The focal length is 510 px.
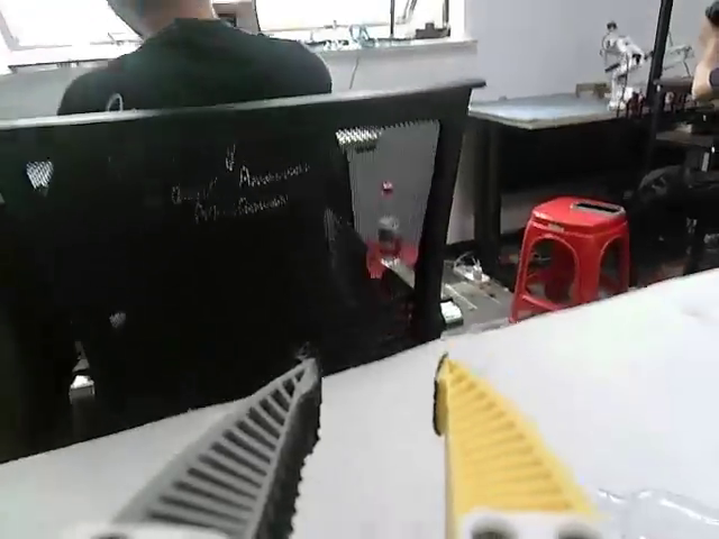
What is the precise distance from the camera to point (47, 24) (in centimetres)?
152.2

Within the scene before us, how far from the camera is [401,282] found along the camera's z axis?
63.0 cm

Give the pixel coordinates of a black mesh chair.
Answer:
(224, 225)

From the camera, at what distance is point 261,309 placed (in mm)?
598

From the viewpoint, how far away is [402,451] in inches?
14.08

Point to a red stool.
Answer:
(573, 253)

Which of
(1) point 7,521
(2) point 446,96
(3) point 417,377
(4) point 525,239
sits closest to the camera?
(1) point 7,521

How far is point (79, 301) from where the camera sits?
536mm

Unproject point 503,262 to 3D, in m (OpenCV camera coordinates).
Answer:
(0.595, -0.035, 2.099)

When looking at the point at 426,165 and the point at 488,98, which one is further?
the point at 488,98

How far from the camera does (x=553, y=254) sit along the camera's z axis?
1708mm

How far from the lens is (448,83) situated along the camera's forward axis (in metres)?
0.509

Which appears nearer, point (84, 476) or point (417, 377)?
point (84, 476)

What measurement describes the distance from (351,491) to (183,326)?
0.336 metres

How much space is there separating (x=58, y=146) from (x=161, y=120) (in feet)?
0.285

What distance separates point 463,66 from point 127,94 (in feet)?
5.309

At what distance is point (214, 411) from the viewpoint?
1.350 ft

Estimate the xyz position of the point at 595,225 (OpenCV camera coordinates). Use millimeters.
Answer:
(710, -137, 1532)

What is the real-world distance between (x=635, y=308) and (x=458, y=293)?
1490 mm
